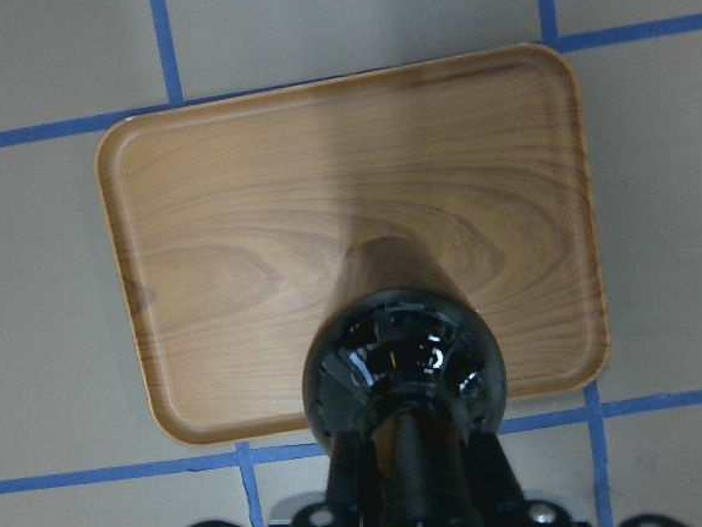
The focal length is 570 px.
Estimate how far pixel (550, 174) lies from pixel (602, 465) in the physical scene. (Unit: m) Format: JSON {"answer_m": 0.204}
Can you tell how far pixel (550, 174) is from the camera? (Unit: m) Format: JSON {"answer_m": 0.358}
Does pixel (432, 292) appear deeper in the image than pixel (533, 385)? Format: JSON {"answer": false}
